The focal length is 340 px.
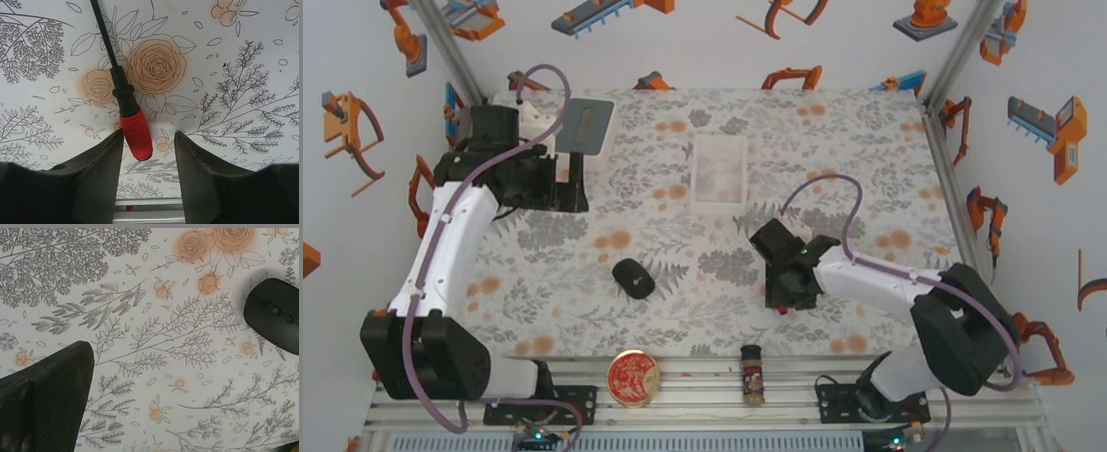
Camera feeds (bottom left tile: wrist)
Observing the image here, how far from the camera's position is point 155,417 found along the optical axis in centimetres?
37.3

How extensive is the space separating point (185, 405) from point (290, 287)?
163 millimetres

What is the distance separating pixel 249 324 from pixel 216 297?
0.135 ft

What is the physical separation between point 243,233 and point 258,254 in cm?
2.6

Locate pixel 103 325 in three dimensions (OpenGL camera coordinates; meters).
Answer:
(-0.043, 0.015, -0.335)

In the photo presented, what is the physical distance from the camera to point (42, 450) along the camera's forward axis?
0.348 feet

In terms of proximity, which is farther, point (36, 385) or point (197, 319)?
point (197, 319)

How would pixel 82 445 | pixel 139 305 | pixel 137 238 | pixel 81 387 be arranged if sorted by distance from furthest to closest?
1. pixel 82 445
2. pixel 139 305
3. pixel 137 238
4. pixel 81 387

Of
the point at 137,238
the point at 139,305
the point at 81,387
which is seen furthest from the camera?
the point at 139,305

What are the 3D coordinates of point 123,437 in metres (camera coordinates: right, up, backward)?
(-0.026, -0.103, -0.380)

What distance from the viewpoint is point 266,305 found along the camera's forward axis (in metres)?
0.310

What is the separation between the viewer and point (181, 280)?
0.322 m

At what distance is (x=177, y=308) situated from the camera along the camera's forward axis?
33.2 centimetres

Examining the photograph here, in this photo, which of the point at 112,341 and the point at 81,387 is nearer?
the point at 81,387

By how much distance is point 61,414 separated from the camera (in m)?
0.119

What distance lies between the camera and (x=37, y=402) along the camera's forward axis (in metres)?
0.100

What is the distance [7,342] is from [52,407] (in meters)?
0.249

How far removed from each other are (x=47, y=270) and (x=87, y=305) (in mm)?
47

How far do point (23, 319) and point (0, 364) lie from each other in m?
0.050

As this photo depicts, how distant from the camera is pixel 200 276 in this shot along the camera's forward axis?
321 mm

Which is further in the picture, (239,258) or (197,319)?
(197,319)

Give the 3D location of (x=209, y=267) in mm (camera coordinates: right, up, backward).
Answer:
(58, 69, -318)

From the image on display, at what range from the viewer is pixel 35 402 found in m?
0.099
